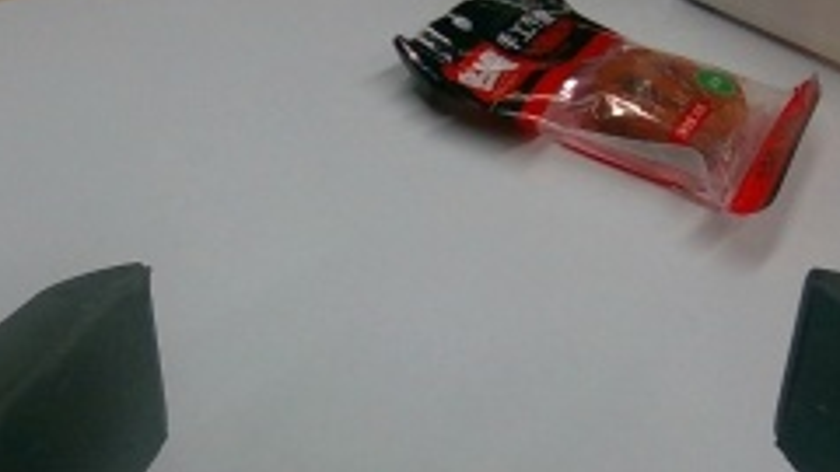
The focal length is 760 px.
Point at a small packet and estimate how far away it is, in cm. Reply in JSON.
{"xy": [642, 106], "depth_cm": 27.8}
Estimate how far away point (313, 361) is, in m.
0.207
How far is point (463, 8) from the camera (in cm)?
33.0
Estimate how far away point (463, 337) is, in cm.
21.9
